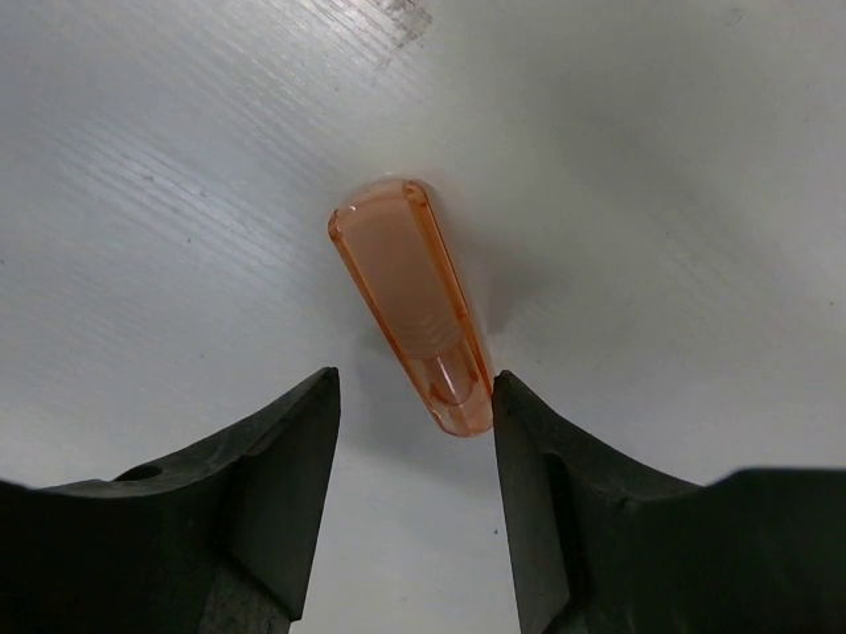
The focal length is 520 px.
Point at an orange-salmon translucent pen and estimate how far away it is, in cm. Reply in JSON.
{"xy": [407, 297], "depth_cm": 14.1}
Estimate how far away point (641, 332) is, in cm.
15.9
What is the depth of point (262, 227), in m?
0.145
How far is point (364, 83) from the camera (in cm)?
12.6
